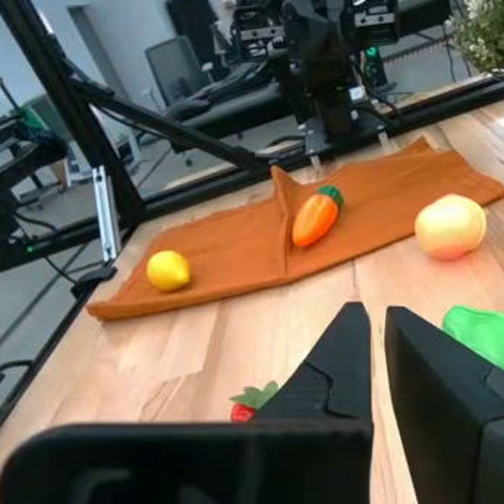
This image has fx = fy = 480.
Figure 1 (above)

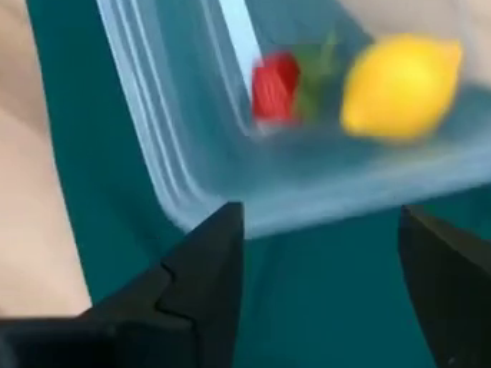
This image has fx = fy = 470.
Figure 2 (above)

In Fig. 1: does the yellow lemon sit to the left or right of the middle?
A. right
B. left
B.
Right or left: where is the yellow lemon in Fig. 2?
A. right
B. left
A.
